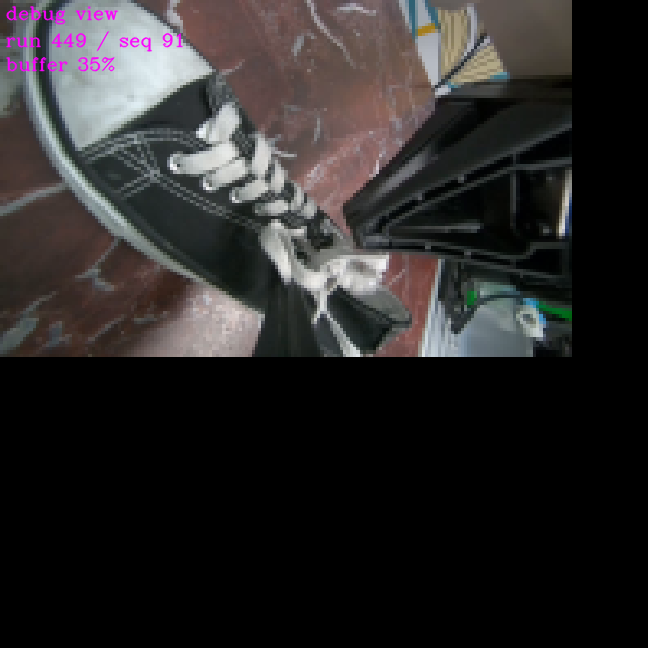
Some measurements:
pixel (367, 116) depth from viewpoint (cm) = 26.8
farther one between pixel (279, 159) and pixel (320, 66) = pixel (320, 66)
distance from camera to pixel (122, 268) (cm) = 10.3
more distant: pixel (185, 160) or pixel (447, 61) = pixel (447, 61)
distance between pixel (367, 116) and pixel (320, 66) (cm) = 9.2
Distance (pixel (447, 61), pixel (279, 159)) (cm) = 53.5
